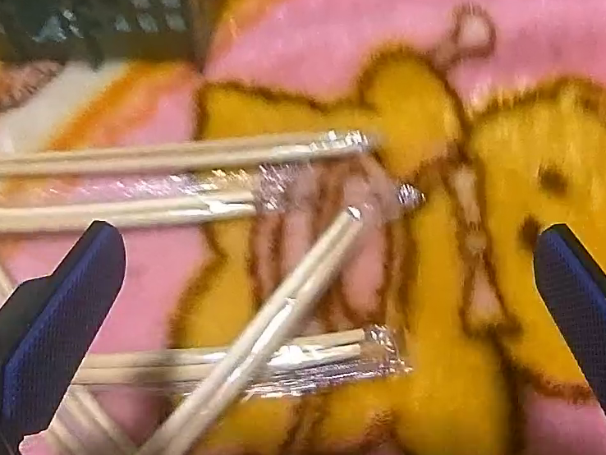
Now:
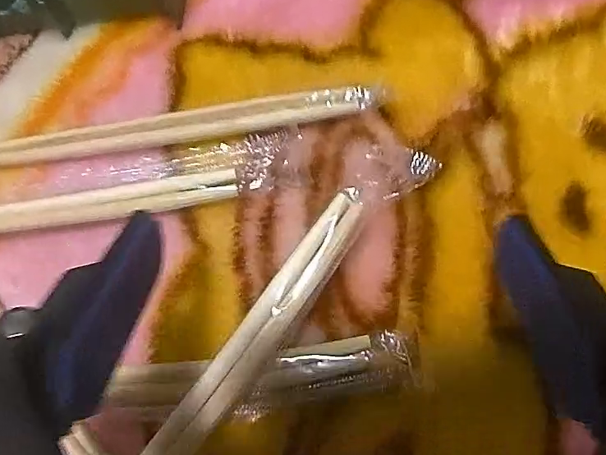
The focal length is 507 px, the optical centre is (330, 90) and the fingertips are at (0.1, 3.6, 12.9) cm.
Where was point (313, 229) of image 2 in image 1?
[319, 243]
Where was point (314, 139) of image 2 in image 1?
[319, 172]
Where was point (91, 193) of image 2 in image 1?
[119, 203]
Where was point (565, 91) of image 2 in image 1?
[525, 146]
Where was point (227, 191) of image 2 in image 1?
[245, 210]
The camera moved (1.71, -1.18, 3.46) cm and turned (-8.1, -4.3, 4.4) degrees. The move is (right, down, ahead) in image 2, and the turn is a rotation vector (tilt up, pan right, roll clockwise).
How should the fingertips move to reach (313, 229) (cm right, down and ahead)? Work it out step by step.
In image 1: (319, 243)
Lens distortion: small
Without the rotation = (319, 243) rotated by (8.1, 4.3, -4.4) degrees = (366, 167)
Shift in y = 167 − 229 = -62 px
Pixels from centre = 167 − 90 = 77 px
Depth = (focal length × move down − pixels from centre × move ahead) ÷ shift = (507 × (-1.18) − 77 × 3.46) ÷ (-62) = (-598.26 − 266.42) ÷ (-62) = -864.68 ÷ (-62) = 13.9 cm
Right of the camera = (x − centre x) × depth ÷ focal length = (313 − 330) × 13.9 ÷ 507 = -0.5 cm
Down from the camera = (y − centre y) × depth ÷ focal length = (229 − 90) × 13.9 ÷ 507 = 3.8 cm
From the fingertips = (right, down, depth) − fingertips = (-0.5, 3.8, 13.9) − (0.1, 3.6, 12.9) = (-0.6, 0.2, 1.0) cm
If I closed now, would that point be between the fingertips? maybe
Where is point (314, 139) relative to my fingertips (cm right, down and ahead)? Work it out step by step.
In image 1: (319, 172)
Lens distortion: small
Without the rotation = (319, 172) rotated by (8.1, 4.3, -4.4) degrees = (361, 99)
Shift in x = 361 − 314 = 47 px
Pixels from centre = 361 − 330 = 31 px
Depth = (focal length × move right − pixels from centre × move ahead) ÷ shift = (507 × 1.71 − 31 × 3.46) ÷ 47 = (866.97 − 107.26) ÷ 47 = 759.71 ÷ 47 = 16.2 cm
Right of the camera = (x − centre x) × depth ÷ focal length = (314 − 330) × 16.2 ÷ 507 = -0.5 cm
Down from the camera = (y − centre y) × depth ÷ focal length = (139 − 90) × 16.2 ÷ 507 = 1.6 cm
From the fingertips = (right, down, depth) − fingertips = (-0.5, 1.6, 16.2) − (0.1, 3.6, 12.9) = (-0.6, -2.0, 3.3) cm
If I closed now, would that point be between the fingertips? no
